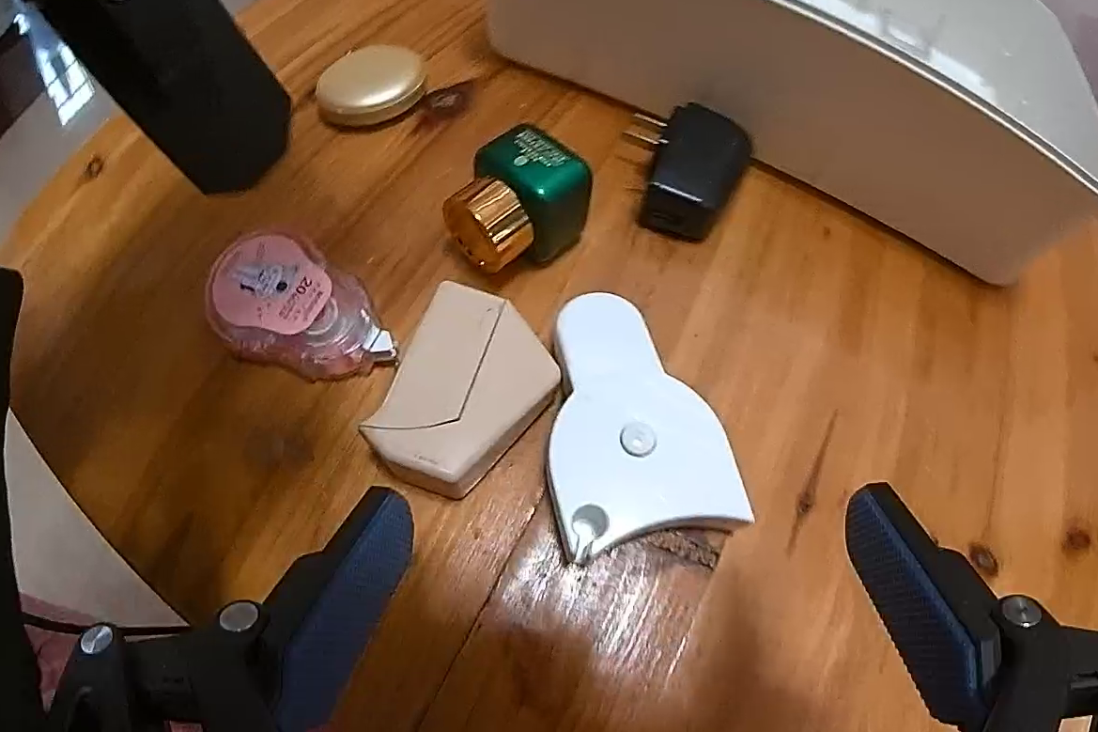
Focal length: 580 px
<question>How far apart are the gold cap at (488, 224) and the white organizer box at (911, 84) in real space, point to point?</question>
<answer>About 15.7 cm</answer>
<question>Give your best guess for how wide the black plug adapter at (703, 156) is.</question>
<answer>About 3.2 cm</answer>
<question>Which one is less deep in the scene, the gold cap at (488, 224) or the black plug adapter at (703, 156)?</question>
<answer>The gold cap</answer>
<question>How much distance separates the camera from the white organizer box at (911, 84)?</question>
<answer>About 18.0 cm</answer>
